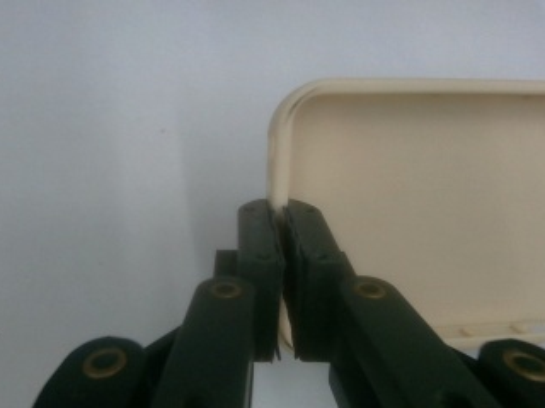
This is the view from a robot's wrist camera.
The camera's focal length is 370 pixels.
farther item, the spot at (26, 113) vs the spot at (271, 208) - the spot at (26, 113)
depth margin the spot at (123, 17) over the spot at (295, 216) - 7.4 cm
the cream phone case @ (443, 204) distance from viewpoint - 16.6 cm
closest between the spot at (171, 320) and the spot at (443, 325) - the spot at (171, 320)
